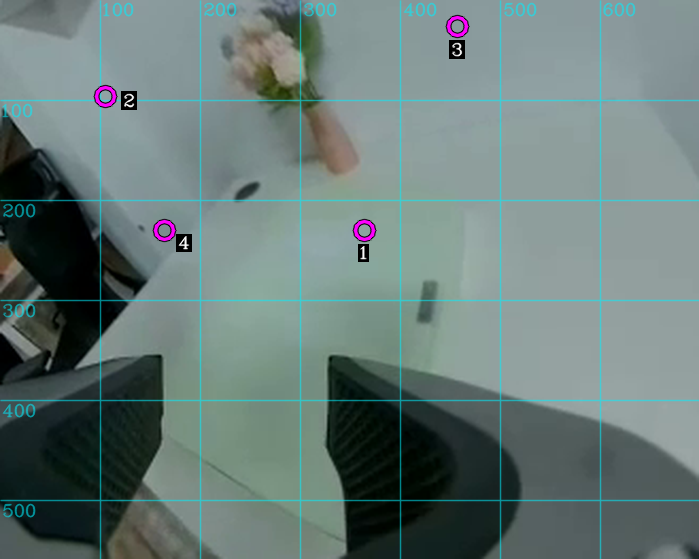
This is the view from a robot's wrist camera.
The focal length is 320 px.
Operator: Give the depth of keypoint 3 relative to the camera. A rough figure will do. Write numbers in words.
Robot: Three hundred seventy-three millimetres.
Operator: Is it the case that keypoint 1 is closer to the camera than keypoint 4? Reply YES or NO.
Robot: YES.
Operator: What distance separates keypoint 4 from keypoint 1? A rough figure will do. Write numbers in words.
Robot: Seven hundred sixty-four millimetres.
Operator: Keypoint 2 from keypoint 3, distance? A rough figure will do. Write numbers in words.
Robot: Nine hundred twenty-five millimetres.
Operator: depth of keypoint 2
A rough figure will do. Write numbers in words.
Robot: Six hundred forty-one millimetres.
